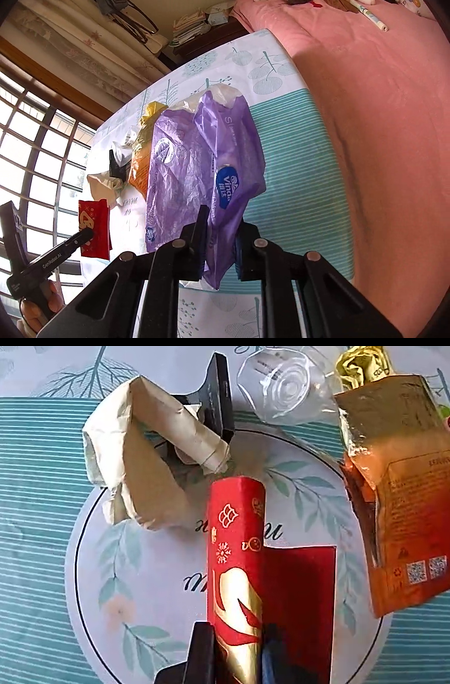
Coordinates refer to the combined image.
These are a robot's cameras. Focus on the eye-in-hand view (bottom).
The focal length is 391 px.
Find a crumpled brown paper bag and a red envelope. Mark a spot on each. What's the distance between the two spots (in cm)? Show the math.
Crumpled brown paper bag: pixel (140, 462), depth ≈ 20.6 cm
Red envelope: pixel (239, 564), depth ≈ 12.2 cm
Offset in the image plane ≈ 7.2 cm
Depth offset = 20.6 - 12.2 = 8.4 cm
Straight-line distance = sqrt(offset in the image plane^2 + depth offset^2) = sqrt(7.2^2 + 8.4^2) = 11.1 cm
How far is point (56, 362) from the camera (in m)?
0.287
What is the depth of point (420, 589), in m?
0.237
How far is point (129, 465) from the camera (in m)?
0.199
